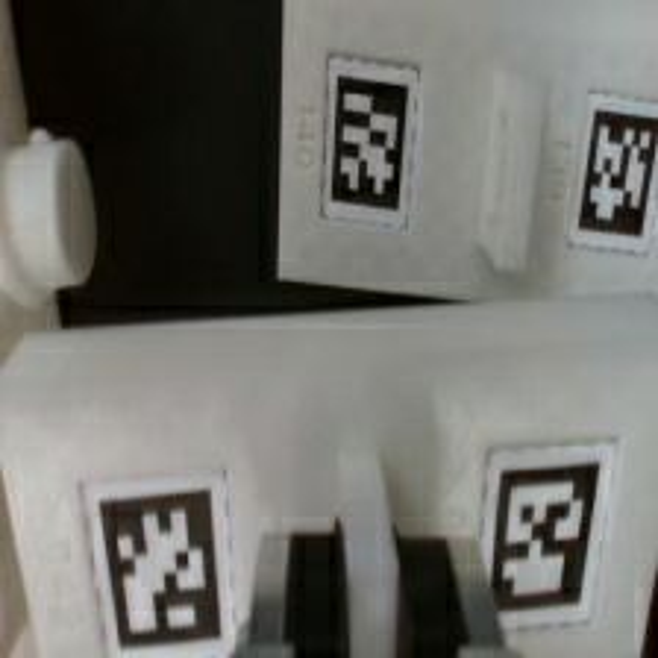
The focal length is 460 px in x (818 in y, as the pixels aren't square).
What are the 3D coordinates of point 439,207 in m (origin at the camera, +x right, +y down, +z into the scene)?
(0.031, -0.019, 0.136)

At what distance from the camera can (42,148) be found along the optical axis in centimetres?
10.9

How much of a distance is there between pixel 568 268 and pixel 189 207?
11.7 centimetres

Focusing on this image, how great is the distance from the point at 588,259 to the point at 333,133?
8.0cm

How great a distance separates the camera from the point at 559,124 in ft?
0.437

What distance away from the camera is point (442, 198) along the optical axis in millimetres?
136

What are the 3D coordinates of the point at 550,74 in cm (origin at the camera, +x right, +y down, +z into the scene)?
(6.1, -3.9, 13.1)

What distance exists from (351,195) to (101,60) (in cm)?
7.6

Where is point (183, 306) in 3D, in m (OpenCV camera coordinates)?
(-0.049, -0.003, 0.151)

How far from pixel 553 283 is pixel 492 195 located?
30 mm

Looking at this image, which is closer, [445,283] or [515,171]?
[515,171]

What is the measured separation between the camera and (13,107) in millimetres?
132

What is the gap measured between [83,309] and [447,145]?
11.7cm

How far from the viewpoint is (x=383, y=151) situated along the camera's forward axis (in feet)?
0.436

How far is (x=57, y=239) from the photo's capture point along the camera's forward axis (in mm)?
107

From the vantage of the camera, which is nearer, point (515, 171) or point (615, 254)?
point (515, 171)

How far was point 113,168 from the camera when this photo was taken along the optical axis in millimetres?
142

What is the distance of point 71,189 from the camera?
11.3 centimetres

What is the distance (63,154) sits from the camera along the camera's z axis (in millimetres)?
110

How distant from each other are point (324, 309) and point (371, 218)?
1.03 inches
